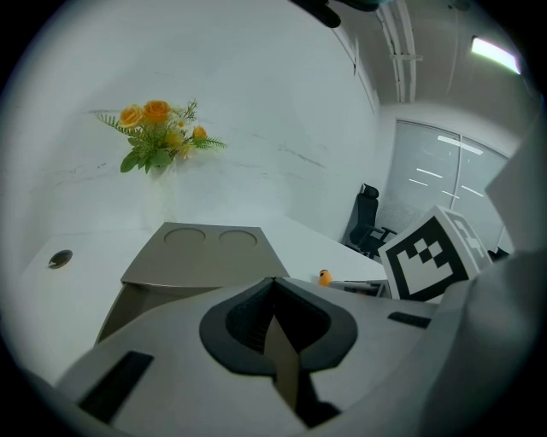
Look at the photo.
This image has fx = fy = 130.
> The spot at (x=328, y=126) or the spot at (x=181, y=148): which one is farther away from the camera?
The spot at (x=328, y=126).
> What's the distance from my viewpoint to the container located at (x=201, y=255)?
0.186 m.
> How far would I have to move to get from the spot at (x=328, y=126) to the spot at (x=341, y=190) in a straight line?
0.598 m.
> ok so the spot at (x=341, y=190) and the spot at (x=300, y=133), which one is further away from the camera in this shot
The spot at (x=341, y=190).
> I'm trying to tell which is farther from the camera, the spot at (x=367, y=208) or the spot at (x=195, y=261).
The spot at (x=367, y=208).
> Give me the depth of the spot at (x=167, y=132).
0.156 m.
> Based on this photo, what's the distance between the spot at (x=195, y=261) and the container located at (x=201, y=255)?
0.017 m.
> How much is the distance from the spot at (x=181, y=148) to the spot at (x=300, y=133)?
0.492 m.
